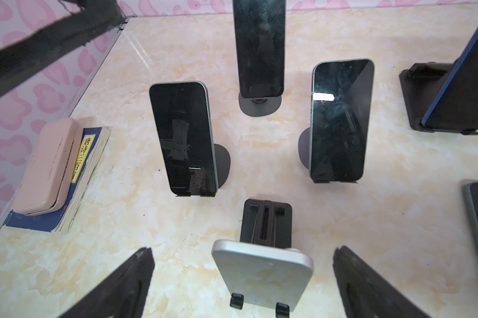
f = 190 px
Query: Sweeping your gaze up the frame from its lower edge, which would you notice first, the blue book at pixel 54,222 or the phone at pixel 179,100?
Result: the blue book
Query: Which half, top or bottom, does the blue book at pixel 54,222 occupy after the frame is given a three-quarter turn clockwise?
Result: bottom
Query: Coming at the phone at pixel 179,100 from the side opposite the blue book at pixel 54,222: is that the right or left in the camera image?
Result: right
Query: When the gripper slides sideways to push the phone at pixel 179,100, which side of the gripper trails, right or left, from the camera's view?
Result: right
